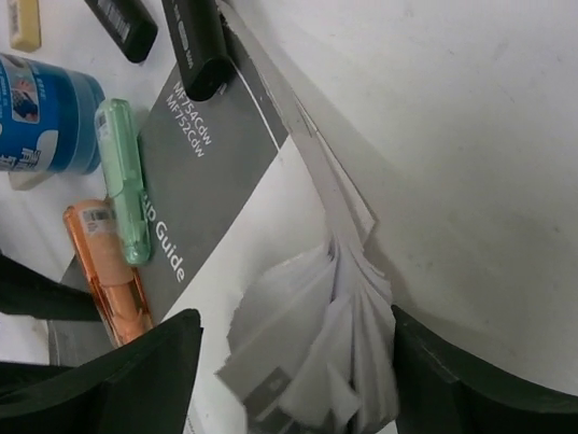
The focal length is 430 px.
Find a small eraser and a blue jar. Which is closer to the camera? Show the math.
Small eraser: at (25, 18), depth ≈ 29.0 cm
Blue jar: at (27, 112), depth ≈ 22.2 cm
Depths: 22.2 < 29.0
Closer to the camera: blue jar
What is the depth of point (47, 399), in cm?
7.3
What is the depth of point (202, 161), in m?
0.190
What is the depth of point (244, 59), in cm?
16.8
